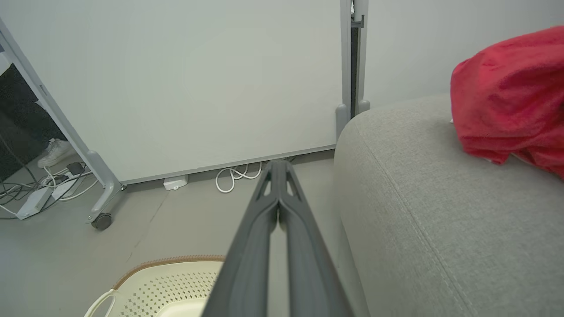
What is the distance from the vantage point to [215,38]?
0.619 m

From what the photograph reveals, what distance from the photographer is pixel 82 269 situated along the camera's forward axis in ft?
2.174

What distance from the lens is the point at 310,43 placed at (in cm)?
63.6

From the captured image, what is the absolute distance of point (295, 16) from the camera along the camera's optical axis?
59.5 cm

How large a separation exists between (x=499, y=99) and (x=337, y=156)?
0.300 m

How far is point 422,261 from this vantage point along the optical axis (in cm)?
20.8

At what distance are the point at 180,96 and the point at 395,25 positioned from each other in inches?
27.60

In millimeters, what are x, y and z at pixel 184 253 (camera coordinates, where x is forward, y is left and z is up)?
(647, 285, -292)

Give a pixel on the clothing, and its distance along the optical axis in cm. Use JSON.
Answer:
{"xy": [510, 101], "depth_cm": 19.6}

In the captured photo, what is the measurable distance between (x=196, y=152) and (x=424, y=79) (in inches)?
33.78

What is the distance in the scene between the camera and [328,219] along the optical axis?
66.0 centimetres

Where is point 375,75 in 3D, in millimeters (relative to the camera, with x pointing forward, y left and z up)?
(698, -315, 268)

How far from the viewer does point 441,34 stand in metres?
0.627

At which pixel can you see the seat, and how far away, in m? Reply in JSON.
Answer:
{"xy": [441, 211], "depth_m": 0.222}

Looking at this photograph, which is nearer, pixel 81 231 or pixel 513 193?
pixel 513 193

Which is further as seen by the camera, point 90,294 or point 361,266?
point 90,294

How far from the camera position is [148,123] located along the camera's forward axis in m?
0.762

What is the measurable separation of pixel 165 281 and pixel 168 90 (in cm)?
55.5

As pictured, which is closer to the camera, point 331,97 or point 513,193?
point 513,193
